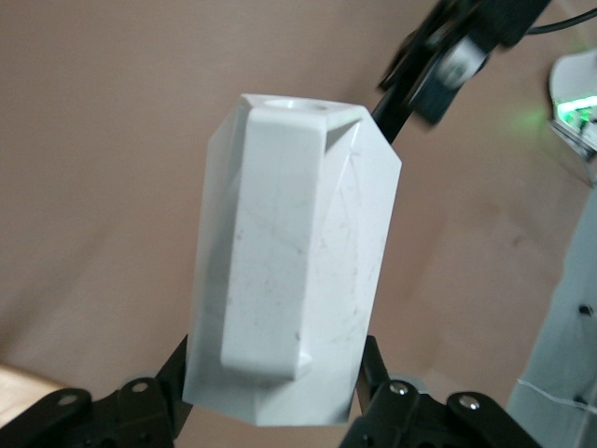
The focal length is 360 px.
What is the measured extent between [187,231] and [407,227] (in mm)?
379

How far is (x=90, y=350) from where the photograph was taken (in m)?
0.470

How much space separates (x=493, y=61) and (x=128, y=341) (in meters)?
0.837

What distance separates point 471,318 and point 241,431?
1.558 feet

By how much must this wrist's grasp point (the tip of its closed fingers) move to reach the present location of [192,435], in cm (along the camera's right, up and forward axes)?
(-14.6, -23.6, 35.1)

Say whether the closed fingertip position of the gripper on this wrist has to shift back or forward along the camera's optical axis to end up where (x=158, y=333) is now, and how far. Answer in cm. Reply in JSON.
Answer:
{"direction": "forward", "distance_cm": 33.5}

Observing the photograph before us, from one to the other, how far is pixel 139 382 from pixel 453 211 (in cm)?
67.7

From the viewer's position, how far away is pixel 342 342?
122 millimetres

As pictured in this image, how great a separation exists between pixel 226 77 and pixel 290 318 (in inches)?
20.13

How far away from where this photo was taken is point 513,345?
2.464ft

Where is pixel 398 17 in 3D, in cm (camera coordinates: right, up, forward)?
(17.6, 38.1, 64.9)

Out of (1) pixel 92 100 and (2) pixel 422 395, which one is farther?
(1) pixel 92 100

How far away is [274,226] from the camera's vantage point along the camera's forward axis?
0.322ft

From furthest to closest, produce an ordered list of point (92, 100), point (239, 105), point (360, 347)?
point (92, 100) > point (360, 347) > point (239, 105)

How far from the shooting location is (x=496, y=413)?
100mm

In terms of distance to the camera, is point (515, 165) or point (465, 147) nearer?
point (465, 147)

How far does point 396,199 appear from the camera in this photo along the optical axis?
0.644 metres

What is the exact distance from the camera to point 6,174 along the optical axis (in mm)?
438

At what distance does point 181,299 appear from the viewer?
51.1 cm

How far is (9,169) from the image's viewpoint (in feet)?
1.441

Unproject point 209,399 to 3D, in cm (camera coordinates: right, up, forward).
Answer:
(-3.1, -5.8, 12.1)

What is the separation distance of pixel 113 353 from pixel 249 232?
477 mm

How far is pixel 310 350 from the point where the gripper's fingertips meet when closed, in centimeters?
5.5

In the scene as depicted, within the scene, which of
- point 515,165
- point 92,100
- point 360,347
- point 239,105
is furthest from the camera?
point 515,165

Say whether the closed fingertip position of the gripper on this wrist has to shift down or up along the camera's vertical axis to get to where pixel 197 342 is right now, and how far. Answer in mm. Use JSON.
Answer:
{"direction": "up", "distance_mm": 24}

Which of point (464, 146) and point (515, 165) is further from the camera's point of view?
point (515, 165)

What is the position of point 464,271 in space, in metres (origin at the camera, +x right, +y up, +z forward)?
(0.316, -0.084, 0.701)
